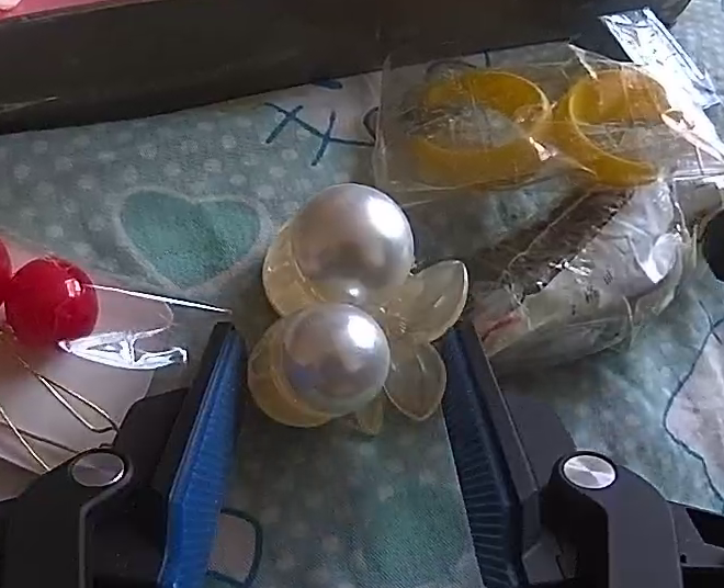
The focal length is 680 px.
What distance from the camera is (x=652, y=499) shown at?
0.074 meters

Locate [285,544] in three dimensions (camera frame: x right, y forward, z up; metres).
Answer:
(-0.013, 0.117, -0.046)

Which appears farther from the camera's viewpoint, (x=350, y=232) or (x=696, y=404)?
(x=696, y=404)

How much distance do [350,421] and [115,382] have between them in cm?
4.6

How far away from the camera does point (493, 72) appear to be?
160mm

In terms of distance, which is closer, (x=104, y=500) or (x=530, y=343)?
(x=104, y=500)

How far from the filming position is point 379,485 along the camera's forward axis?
0.127 m

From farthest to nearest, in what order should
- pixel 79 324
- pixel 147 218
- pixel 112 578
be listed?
pixel 147 218
pixel 79 324
pixel 112 578

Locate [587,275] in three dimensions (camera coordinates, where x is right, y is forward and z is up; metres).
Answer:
(0.046, 0.134, 0.003)

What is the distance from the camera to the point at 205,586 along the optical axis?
0.361 ft

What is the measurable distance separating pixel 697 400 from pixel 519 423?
0.091m

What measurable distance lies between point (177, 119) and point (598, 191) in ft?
0.314

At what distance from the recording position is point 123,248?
0.130 m

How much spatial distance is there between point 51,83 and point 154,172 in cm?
2.9

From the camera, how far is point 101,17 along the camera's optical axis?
115 mm

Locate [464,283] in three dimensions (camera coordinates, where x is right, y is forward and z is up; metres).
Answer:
(0.018, 0.120, 0.002)

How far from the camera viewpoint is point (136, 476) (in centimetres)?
7.9

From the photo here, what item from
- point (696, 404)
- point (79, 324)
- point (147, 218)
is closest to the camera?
point (79, 324)

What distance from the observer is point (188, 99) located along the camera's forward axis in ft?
0.481

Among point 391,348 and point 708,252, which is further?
point 708,252

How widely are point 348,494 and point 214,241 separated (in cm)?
5.7

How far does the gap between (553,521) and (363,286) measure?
5.5 centimetres

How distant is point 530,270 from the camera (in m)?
0.133
